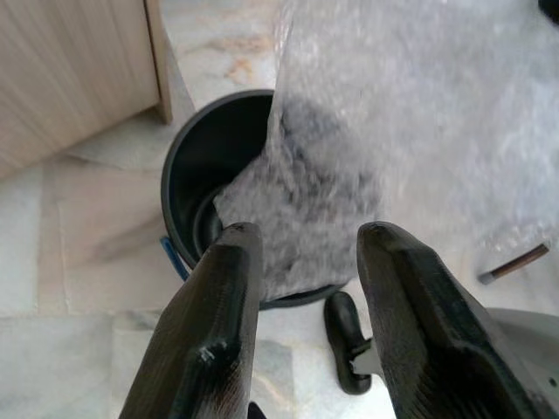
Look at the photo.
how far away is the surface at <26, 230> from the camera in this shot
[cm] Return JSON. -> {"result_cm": 62.5}
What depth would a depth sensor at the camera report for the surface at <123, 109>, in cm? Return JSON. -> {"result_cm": 59.6}
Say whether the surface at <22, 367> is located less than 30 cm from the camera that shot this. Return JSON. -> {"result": false}
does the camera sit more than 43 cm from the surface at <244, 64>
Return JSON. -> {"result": true}
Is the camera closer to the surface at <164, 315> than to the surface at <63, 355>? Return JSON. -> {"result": true}
